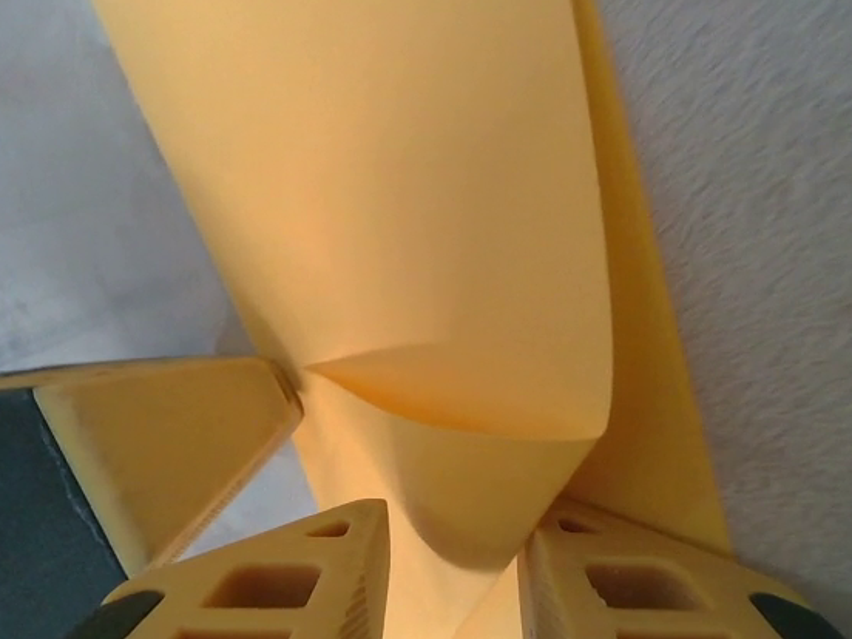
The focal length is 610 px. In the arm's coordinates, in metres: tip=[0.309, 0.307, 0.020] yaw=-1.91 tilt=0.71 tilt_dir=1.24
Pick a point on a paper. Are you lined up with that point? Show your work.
Paper: at (365, 107)
Where the gripper would land, going straight down: (474, 508)
Error right in the image ≈ -0.022 m
Error up in the image ≈ 0.059 m
Image right, in the arm's axes = (cos(yaw), sin(yaw)) = (cos(-1.91), sin(-1.91)) = (-0.333, -0.943)
Image up, in the arm's axes = (-sin(yaw), cos(yaw)) = (0.943, -0.333)
Move = error right × image right + error up × image up = -0.022 × (-0.333, -0.943) + 0.059 × (0.943, -0.333) = (0.063, 0.001) m
New position = tip + move = (0.309, 0.307) + (0.063, 0.001) = (0.372, 0.308) m
Distance to move = √(0.063² + 0.001²) = 0.063 m
Lined up (within 0.02 m)? 0.063 ≥ 0.02, so no
